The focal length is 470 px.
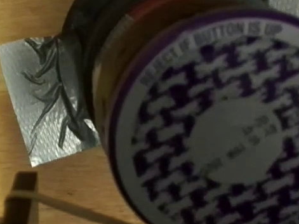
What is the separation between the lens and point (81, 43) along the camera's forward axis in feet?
0.766

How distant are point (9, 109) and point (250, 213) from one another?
160 millimetres

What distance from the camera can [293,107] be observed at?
0.119m

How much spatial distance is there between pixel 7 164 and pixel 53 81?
5.7cm

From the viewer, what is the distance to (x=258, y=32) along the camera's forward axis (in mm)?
111

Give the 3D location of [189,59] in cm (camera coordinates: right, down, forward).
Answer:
(0.9, -1.2, 11.2)

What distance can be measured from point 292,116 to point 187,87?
27mm

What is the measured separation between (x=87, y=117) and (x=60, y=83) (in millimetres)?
23

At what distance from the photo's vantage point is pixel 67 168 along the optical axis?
263 mm

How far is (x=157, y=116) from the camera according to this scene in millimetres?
115

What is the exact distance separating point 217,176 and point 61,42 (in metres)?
0.142

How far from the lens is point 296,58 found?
11.4 cm

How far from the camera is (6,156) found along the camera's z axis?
0.256 m

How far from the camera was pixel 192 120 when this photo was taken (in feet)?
0.384

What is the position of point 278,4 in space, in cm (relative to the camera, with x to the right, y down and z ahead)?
(6.4, -5.4, 24.9)

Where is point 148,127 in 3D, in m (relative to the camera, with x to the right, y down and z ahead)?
(0.000, 0.004, 0.116)

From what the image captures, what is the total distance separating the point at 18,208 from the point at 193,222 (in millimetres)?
49

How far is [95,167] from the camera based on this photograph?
26.4 cm
